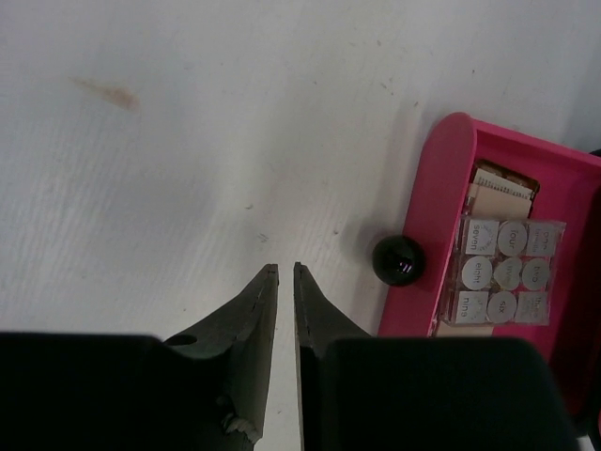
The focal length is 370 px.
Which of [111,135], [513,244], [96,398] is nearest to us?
[96,398]

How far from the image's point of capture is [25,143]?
0.572ft

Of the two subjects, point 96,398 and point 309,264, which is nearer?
point 96,398

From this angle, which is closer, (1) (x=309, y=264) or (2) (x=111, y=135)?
(2) (x=111, y=135)

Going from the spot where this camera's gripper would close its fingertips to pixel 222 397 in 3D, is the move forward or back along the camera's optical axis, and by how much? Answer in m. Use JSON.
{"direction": "back", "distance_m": 0.090}

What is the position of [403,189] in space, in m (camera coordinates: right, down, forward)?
(0.066, -0.027, 0.236)

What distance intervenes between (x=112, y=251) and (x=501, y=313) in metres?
0.223

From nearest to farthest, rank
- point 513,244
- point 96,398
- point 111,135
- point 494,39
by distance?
point 96,398, point 111,135, point 513,244, point 494,39

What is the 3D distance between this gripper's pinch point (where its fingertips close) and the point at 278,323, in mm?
87

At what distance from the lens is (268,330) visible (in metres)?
0.127

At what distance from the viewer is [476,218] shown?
0.206 m

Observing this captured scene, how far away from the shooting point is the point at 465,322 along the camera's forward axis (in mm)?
211

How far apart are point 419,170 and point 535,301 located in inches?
4.16

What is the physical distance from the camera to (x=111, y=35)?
0.177 m

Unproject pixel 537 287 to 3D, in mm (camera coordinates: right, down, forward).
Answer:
(142, 34, 219)

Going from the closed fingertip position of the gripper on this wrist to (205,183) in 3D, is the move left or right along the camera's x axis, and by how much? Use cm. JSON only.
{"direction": "left", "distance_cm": 4.6}

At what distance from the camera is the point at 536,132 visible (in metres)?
0.260

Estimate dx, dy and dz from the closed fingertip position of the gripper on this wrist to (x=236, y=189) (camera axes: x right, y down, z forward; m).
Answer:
(-0.030, -0.040, 0.057)

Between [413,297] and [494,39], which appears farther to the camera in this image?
[494,39]

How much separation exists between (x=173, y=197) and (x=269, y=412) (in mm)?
147

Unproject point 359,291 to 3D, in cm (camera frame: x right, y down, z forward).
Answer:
(3.8, 3.9, 23.9)

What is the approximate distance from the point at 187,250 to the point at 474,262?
161 millimetres

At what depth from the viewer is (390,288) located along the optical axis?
24.2cm

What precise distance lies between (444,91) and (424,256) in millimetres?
108

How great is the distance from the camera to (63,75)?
0.174 meters

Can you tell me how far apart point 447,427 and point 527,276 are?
22.5 centimetres

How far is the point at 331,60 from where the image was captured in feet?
0.689
